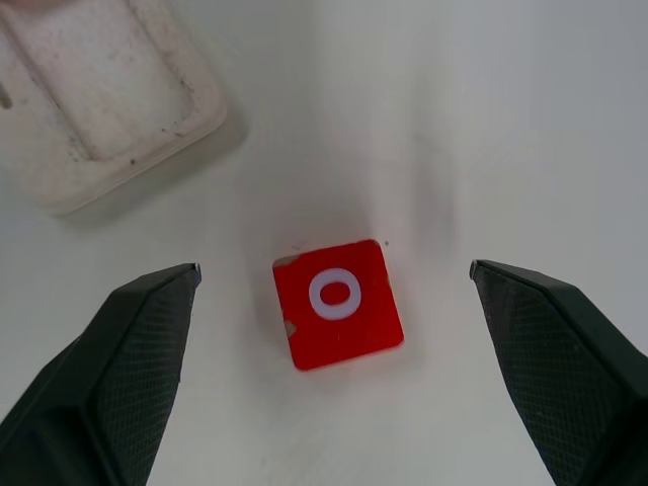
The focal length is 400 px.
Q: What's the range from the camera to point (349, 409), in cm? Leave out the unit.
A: 12
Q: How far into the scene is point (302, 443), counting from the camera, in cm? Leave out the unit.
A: 12
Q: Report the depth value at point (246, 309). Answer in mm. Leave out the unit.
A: 124
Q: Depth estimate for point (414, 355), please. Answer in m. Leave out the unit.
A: 0.13
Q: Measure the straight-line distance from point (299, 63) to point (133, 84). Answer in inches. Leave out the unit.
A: 2
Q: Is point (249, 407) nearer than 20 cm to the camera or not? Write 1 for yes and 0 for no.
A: 1
